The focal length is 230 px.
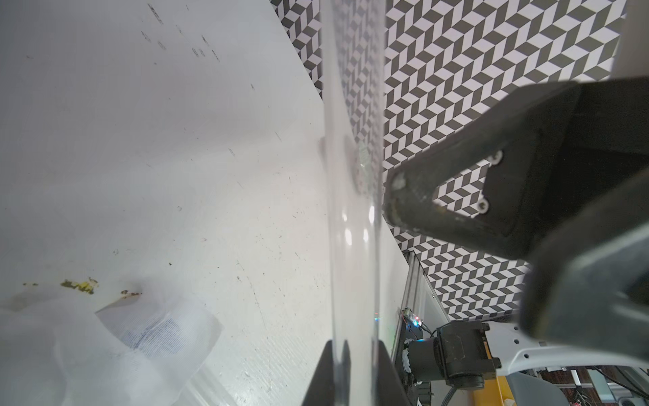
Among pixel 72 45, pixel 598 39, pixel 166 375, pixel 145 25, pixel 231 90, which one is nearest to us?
pixel 166 375

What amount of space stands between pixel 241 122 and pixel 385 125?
35.8 cm

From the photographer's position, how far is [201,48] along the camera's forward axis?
0.283 m

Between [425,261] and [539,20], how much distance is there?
51.4cm

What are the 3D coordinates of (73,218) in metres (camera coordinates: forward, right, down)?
(0.147, -0.175, 0.001)

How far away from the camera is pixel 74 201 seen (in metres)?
0.150

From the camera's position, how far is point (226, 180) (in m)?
0.248

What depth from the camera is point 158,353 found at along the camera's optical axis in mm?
156

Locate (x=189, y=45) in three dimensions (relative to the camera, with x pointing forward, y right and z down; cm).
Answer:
(27.0, -18.3, -19.1)

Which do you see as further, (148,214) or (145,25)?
(145,25)

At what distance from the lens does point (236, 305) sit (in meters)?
0.210

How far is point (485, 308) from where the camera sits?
0.630m

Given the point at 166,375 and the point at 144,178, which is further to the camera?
the point at 144,178

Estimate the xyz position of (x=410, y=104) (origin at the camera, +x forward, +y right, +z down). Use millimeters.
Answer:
(513, 154, -238)

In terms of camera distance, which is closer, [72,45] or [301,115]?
[72,45]

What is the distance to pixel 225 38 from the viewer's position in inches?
12.82

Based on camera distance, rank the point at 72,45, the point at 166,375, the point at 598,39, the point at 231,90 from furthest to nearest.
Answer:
the point at 598,39, the point at 231,90, the point at 72,45, the point at 166,375

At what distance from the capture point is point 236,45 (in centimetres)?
34.1

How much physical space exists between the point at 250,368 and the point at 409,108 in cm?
53.2

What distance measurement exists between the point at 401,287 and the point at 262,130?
40.4 cm

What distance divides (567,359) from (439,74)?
0.493 metres

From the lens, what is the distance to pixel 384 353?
75 mm

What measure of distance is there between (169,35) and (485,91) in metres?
0.528
